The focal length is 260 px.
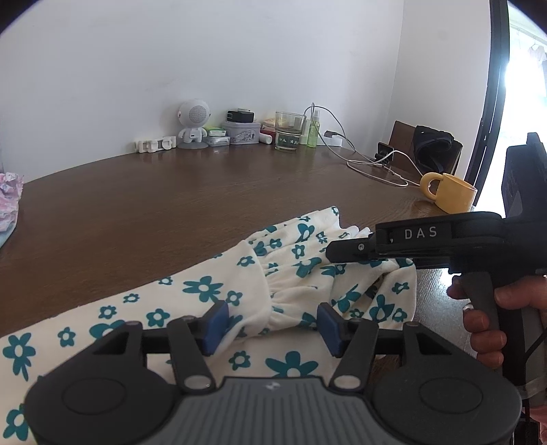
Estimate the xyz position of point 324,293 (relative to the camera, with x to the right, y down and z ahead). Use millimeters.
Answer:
(36, 32, 174)

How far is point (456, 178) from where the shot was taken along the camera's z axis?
48.8 centimetres

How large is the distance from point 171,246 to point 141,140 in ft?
1.550

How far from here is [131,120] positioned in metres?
0.499

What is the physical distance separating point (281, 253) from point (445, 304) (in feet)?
0.601

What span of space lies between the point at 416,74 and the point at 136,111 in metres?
1.519

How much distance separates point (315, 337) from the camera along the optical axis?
15.5 centimetres

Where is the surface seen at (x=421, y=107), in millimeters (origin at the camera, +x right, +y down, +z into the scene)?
(889, -840, 1162)

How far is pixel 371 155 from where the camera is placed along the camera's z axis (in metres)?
1.398

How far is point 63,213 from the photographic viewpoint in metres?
0.268

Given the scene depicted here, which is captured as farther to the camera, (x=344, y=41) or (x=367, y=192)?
(x=344, y=41)

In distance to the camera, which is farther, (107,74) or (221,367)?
(107,74)

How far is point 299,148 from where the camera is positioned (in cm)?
72.7

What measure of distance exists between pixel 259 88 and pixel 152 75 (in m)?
0.355

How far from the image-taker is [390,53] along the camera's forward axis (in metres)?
1.039

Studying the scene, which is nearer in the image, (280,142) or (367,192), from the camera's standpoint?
(367,192)

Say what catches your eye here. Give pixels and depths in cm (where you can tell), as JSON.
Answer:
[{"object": "glass", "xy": [290, 131]}, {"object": "yellow mug", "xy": [451, 196], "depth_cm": 46.2}, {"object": "brown table", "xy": [170, 198], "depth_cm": 33.3}, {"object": "cream garment", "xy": [204, 287], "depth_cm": 18.4}]

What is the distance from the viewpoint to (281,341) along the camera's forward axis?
0.151 m
